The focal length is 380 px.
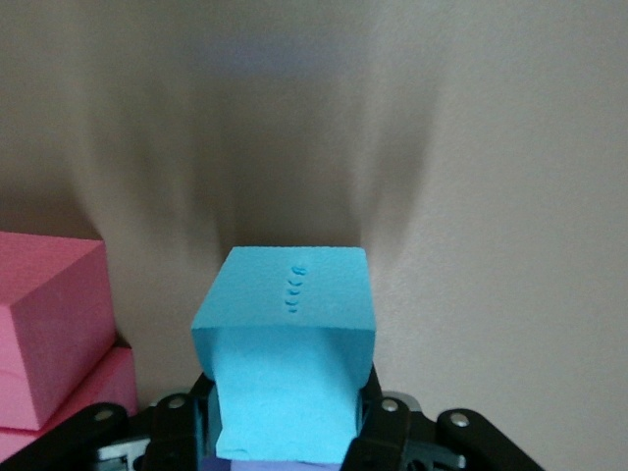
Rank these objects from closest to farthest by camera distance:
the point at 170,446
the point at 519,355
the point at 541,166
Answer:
the point at 170,446 → the point at 541,166 → the point at 519,355

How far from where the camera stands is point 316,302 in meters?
0.126

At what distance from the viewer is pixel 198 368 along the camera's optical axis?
0.210 metres

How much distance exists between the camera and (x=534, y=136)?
15.7cm

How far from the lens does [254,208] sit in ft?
0.573

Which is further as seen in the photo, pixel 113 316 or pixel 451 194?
pixel 113 316

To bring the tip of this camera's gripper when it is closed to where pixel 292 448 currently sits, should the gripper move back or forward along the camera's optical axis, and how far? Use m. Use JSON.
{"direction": "back", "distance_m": 0.028}

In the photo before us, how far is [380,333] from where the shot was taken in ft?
0.642

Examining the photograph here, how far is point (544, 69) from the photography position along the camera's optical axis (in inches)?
5.83

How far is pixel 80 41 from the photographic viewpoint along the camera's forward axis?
6.01 inches

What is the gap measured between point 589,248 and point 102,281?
23.3cm

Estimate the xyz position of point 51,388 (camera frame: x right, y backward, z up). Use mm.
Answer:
(-111, -157, -62)

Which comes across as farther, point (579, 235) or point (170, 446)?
point (579, 235)

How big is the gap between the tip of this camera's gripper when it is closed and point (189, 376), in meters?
0.080

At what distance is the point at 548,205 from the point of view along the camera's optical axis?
6.59 inches

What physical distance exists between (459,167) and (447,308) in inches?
2.77

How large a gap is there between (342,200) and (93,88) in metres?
0.116

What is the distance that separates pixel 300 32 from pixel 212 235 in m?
0.096

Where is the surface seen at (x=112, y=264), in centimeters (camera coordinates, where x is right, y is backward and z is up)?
(-10.3, -18.9, -1.2)

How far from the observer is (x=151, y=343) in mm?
206

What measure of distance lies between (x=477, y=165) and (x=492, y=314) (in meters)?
0.076

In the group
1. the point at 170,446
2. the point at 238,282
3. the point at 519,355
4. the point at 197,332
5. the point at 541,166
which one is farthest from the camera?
the point at 519,355

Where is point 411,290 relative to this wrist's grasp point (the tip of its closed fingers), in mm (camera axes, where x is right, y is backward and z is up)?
(57, -22, 37)

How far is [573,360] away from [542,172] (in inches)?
4.13

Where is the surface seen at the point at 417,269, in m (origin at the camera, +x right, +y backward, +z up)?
(0.048, -0.182, -0.014)

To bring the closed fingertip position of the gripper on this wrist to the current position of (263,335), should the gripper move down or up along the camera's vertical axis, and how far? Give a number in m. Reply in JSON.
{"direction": "up", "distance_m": 0.033}

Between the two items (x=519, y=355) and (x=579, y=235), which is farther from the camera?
(x=519, y=355)
